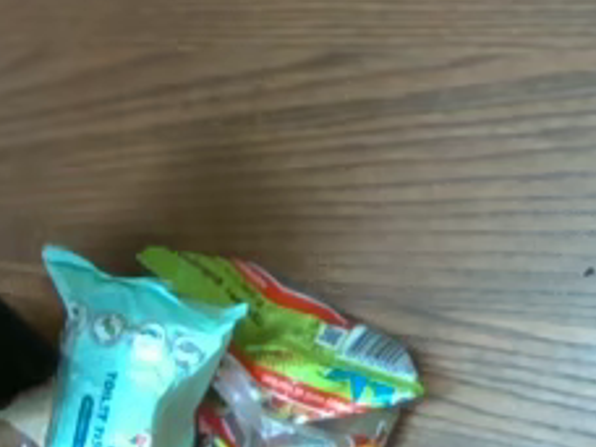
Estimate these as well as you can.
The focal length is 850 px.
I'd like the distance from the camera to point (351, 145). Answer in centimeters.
Depth: 41.1 centimeters.
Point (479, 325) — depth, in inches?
About 14.4 inches from the camera.
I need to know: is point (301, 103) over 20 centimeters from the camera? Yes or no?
Yes
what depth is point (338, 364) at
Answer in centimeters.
35.1 centimeters.
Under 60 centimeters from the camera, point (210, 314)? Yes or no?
Yes
